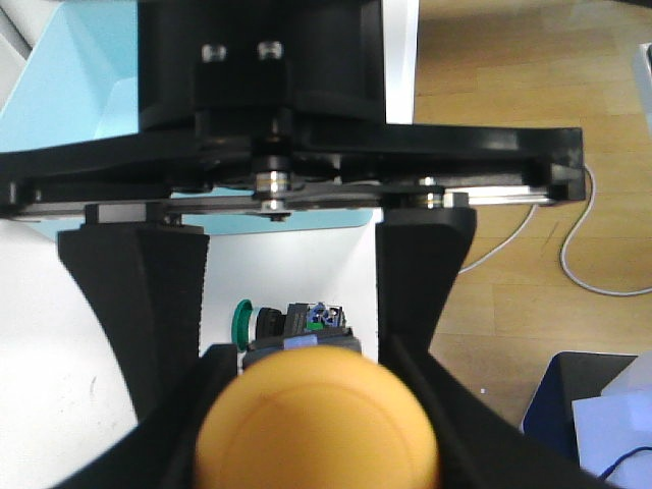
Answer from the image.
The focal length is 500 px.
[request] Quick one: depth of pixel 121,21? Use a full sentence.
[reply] The z-distance from the camera to pixel 121,21 is 20.2 inches.
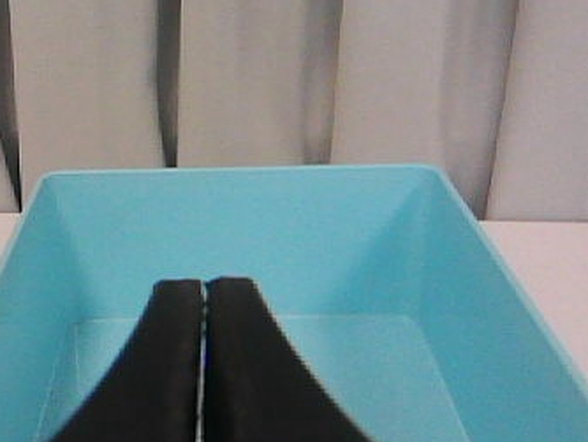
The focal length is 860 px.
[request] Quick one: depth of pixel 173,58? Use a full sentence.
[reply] The z-distance from the camera to pixel 173,58 is 24.6 inches.
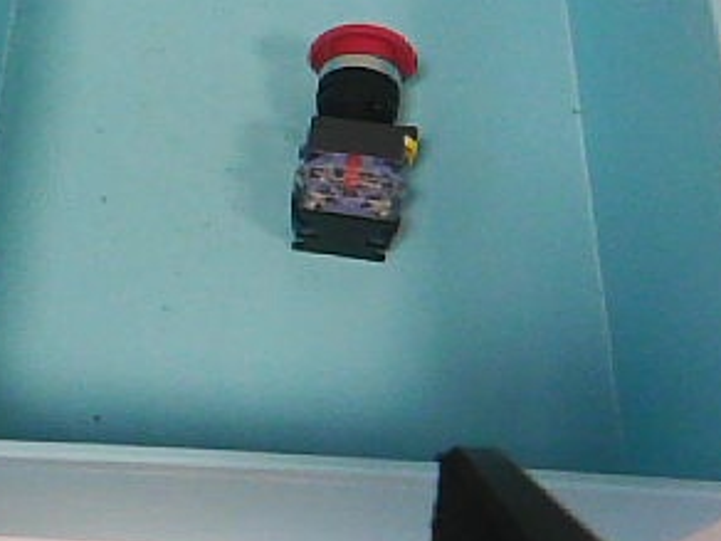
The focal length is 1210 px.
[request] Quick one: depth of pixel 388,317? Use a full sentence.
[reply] The z-distance from the camera to pixel 388,317 is 16.3 inches.
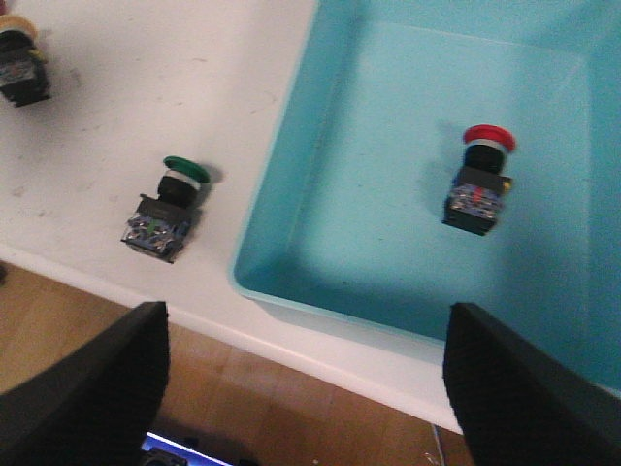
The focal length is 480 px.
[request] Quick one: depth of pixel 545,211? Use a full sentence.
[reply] The z-distance from the camera to pixel 545,211 is 14.5 inches.
